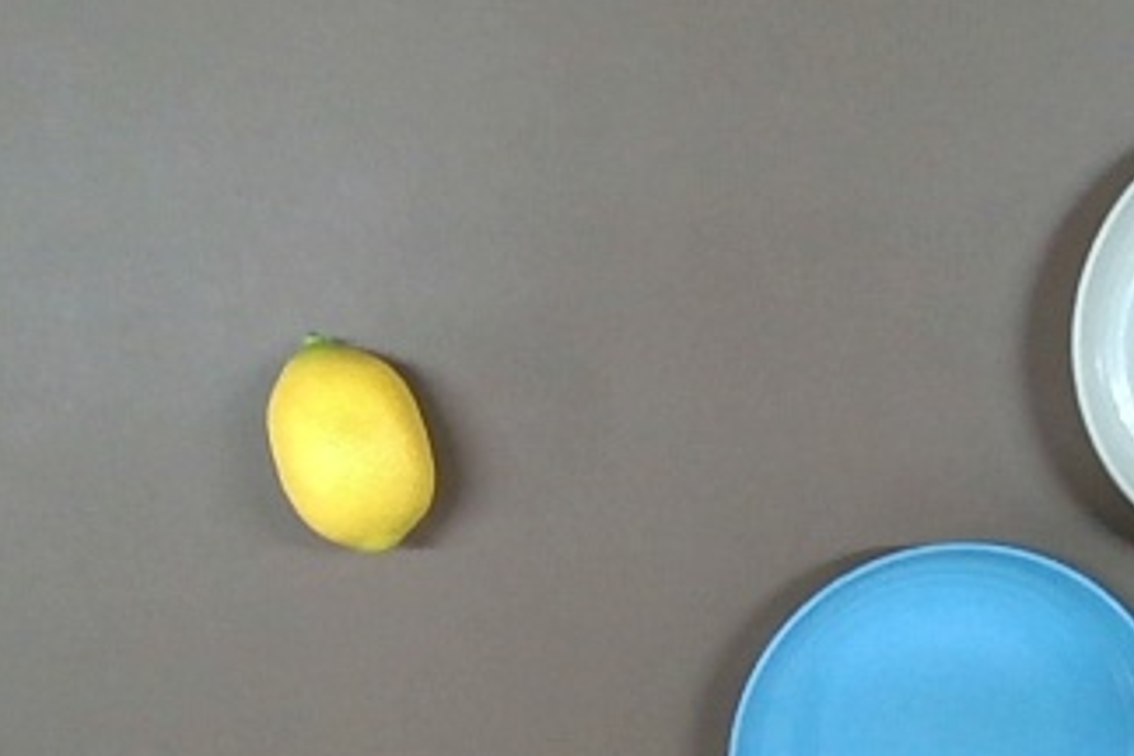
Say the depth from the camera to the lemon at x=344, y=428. 21.1 inches
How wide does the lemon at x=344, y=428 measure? 2.5 inches
